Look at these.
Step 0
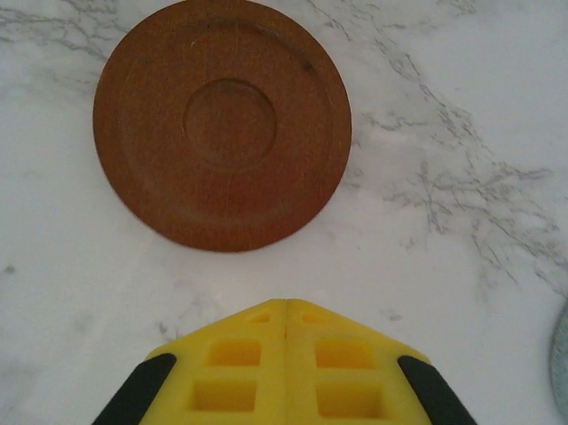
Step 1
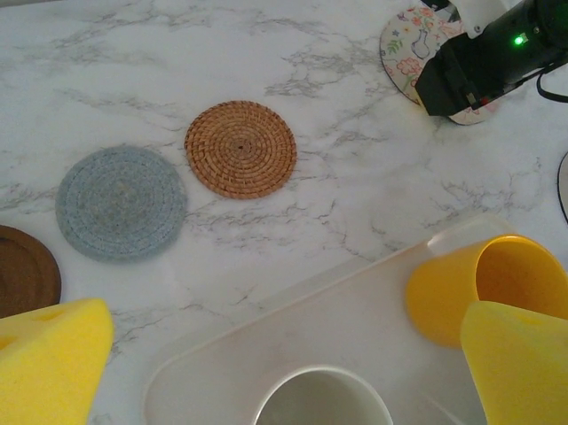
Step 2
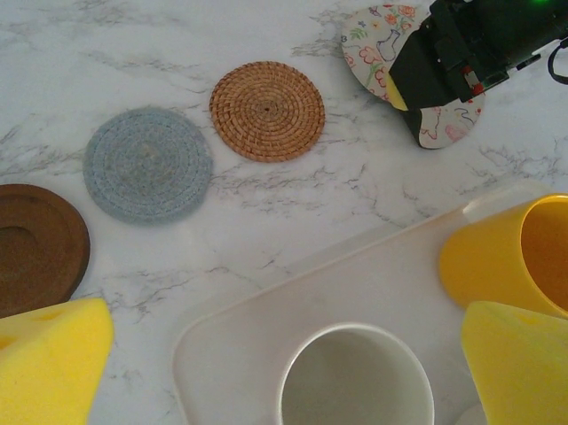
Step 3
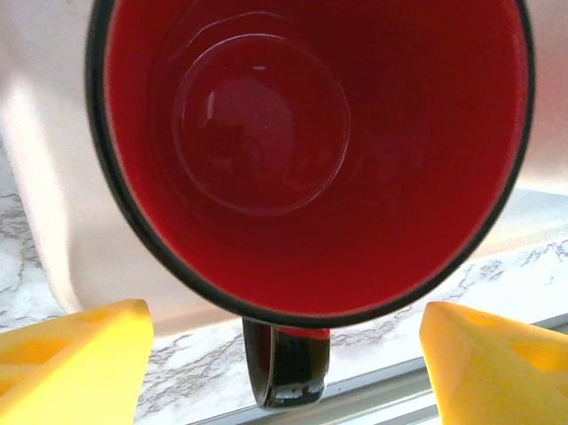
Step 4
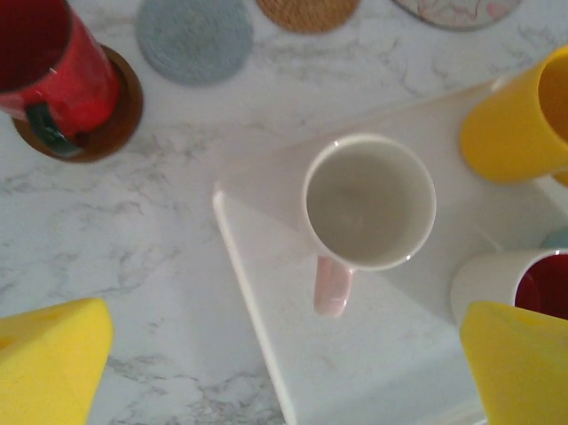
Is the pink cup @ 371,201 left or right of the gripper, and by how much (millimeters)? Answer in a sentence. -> The lateral shift required before the jaws line up with the pink cup @ 371,201 is 67 millimeters right.
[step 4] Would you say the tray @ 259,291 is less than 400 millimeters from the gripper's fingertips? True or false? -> true
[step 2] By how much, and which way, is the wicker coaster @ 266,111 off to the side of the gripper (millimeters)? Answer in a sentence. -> The lateral move that lines the hand up with the wicker coaster @ 266,111 is 22 millimeters left.
